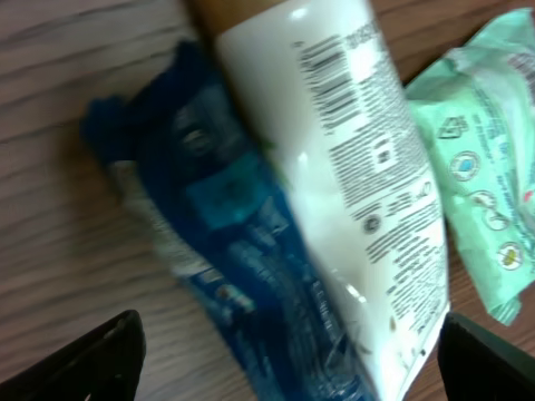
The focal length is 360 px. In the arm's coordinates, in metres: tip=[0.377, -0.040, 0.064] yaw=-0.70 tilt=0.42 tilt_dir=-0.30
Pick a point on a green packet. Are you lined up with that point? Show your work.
Green packet: pixel (479, 98)
Where the gripper would land: (228, 239)
Error right in the image ≈ 0.097 m
Error up in the image ≈ 0.060 m
Image right, in the arm's axes = (cos(yaw), sin(yaw)) = (cos(-0.70), sin(-0.70)) = (0.765, -0.644)
Image up, in the arm's axes = (-sin(yaw), cos(yaw)) = (0.644, 0.765)
Move = error right × image right + error up × image up = 0.097 × (0.765, -0.644) + 0.060 × (0.644, 0.765) = (0.113, -0.017) m
Goal = tip + move = (0.377, -0.040) + (0.113, -0.017) = (0.490, -0.057) m
Distance to move = √(0.113² + (-0.017)²) = 0.114 m
Lined up (within 0.02 m)? 0.114 ≥ 0.02, so no
